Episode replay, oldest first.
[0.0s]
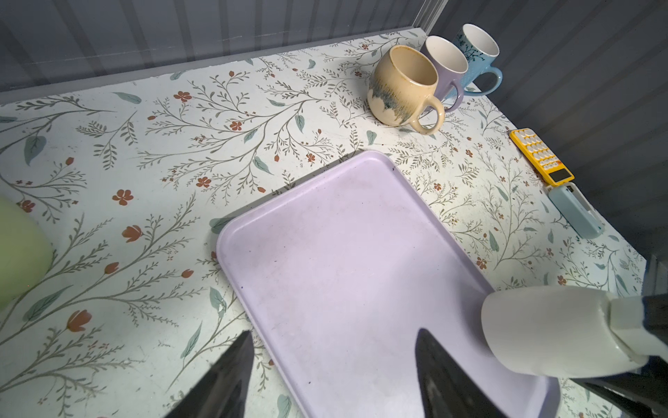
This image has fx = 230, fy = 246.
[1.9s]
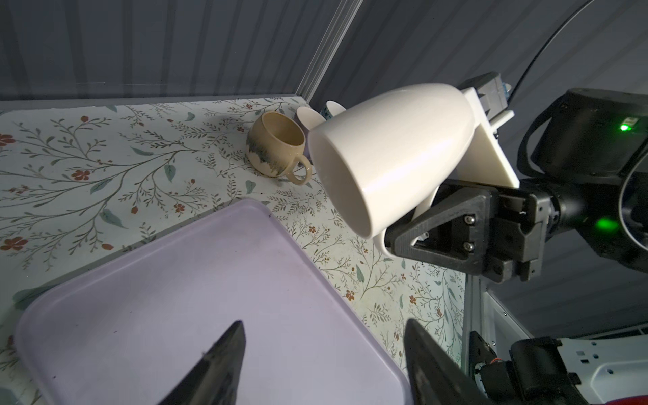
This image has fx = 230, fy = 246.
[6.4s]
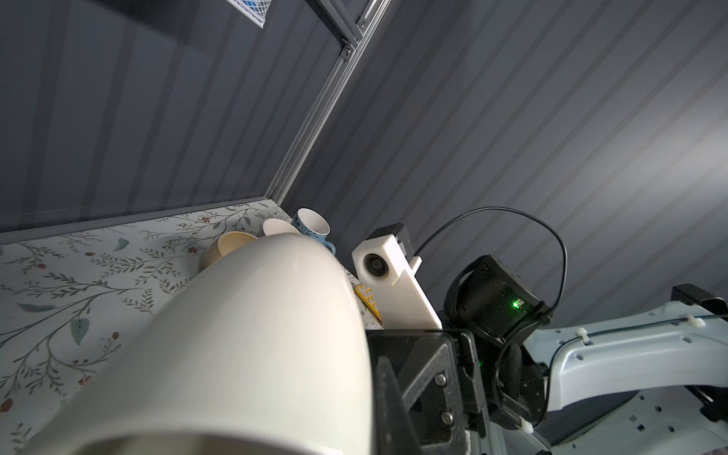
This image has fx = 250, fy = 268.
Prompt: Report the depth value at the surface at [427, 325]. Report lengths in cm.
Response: 20.4

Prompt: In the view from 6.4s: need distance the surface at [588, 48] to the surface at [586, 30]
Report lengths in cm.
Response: 3.1

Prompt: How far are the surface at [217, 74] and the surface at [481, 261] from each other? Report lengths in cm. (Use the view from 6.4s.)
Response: 46.7

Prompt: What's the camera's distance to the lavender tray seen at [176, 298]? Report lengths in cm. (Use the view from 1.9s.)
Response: 25.2

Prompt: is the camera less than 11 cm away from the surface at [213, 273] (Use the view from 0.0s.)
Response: no

